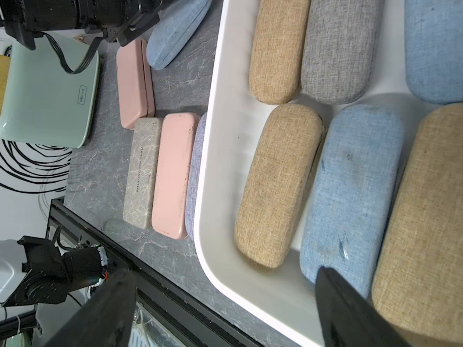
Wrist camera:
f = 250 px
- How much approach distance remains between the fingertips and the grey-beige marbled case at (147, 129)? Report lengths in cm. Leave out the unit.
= 29.3
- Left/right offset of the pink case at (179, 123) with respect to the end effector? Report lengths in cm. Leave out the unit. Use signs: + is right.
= -6.8
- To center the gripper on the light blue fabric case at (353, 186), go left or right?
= right
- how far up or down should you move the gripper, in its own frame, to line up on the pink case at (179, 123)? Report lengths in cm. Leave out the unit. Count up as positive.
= -5.0
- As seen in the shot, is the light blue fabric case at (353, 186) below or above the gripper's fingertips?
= above
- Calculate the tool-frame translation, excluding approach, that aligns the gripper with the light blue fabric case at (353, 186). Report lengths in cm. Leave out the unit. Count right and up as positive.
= [10.2, -3.1]
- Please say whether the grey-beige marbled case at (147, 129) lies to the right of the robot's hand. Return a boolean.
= false
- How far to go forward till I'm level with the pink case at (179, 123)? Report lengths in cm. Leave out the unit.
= 26.2
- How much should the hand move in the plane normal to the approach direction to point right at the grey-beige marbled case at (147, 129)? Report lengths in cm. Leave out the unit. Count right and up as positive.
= [-12.5, -7.2]
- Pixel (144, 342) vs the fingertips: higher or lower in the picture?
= lower
